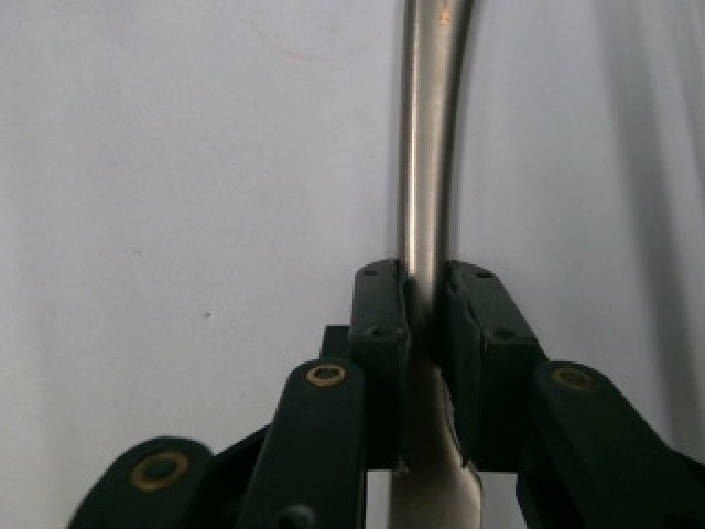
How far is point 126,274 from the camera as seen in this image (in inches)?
4.50

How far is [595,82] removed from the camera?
0.109 metres

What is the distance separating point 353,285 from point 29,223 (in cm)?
7.8

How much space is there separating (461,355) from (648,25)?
9.2 centimetres

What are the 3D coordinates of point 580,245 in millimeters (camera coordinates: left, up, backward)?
(-53, 4, -110)

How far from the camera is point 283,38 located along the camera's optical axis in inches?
4.43

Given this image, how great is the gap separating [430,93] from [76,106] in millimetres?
83

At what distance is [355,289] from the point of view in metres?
0.088

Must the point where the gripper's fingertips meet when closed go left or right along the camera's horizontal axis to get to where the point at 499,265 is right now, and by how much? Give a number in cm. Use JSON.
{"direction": "right", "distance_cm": 2.0}

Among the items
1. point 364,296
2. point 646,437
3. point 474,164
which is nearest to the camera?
point 646,437

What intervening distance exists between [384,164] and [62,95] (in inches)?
3.06

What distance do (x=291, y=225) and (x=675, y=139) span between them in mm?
92

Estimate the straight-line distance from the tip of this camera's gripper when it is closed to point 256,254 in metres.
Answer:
0.037

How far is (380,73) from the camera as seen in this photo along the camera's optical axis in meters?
0.111

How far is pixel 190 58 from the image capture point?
11.4cm

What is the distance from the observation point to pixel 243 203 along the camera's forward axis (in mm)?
113

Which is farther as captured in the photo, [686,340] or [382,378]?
[686,340]

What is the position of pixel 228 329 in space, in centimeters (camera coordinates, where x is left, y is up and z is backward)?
(2.9, -1.5, -11.3)

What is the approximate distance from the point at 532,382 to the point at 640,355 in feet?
0.190

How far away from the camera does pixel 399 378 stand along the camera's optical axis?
0.240 ft

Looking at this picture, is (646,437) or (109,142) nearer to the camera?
(646,437)

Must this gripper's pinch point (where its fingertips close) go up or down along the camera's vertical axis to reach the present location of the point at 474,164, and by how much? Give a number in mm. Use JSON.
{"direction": "up", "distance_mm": 29}

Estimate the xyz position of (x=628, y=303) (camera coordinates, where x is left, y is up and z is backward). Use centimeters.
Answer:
(-6.5, -0.9, -10.9)

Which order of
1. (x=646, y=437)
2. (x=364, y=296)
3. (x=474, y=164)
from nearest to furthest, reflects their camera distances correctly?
1. (x=646, y=437)
2. (x=364, y=296)
3. (x=474, y=164)

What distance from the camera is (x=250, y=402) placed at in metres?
0.113

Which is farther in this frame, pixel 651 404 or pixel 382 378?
pixel 651 404

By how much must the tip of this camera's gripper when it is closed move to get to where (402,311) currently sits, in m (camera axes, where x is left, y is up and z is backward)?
(0.006, -0.001, 0.032)
